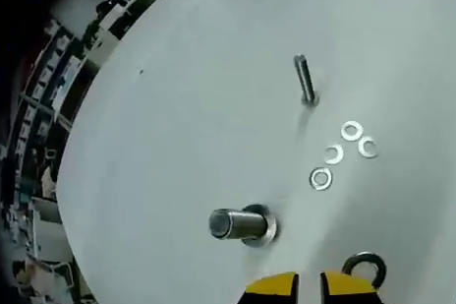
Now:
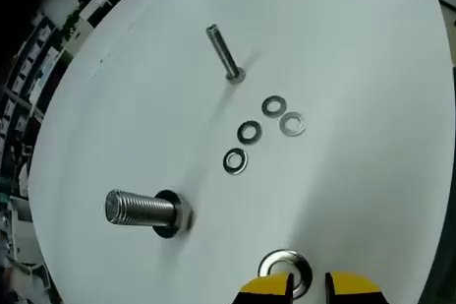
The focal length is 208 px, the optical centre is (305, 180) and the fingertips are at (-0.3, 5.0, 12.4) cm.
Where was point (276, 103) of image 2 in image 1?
[353, 128]
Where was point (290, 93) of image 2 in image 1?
[364, 118]
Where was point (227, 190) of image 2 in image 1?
[314, 204]
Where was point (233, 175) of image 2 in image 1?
[319, 191]
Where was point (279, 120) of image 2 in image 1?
[357, 143]
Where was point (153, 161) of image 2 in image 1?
[230, 177]
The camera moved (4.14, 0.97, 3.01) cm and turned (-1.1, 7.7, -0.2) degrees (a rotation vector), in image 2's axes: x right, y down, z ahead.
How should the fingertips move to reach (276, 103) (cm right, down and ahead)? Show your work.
In image 1: (353, 128)
Lens distortion: small
Corrected for the turn = (353, 128) rotated by (1.1, -7.7, 0.2) degrees = (325, 125)
Parallax in x = 325 − 276 = 49 px
Pixels from centre = 325 − 305 = 20 px
Depth = (focal length × move right − pixels from centre × move ahead) ÷ parallax = (208 × 4.14 − 20 × 3.01) ÷ 49 = (861.12 − 60.2) ÷ 49 = 800.92 ÷ 49 = 16.3 cm
Right of the camera ≈ -2.4 cm
Down from the camera ≈ -6.4 cm
Offset = (right, down, depth) − fingertips = (-2.4, -6.4, 16.3) − (-0.3, 5.0, 12.4) = (-2.1, -11.4, 3.9) cm
Between the fingers? no
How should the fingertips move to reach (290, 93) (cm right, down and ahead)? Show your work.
In image 1: (364, 118)
Lens distortion: too large to triangulate
Depth by eye ≈ 15.8 cm
Right of the camera ≈ -1.2 cm
Down from the camera ≈ -7.0 cm
Offset = (right, down, depth) − fingertips = (-1.2, -7.0, 15.8) − (-0.3, 5.0, 12.4) = (-0.9, -12.0, 3.4) cm
Between the fingers? no
